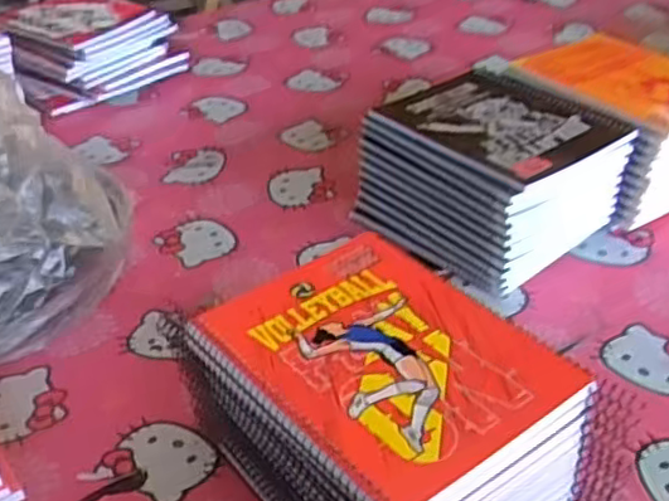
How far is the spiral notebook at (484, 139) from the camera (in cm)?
74.4
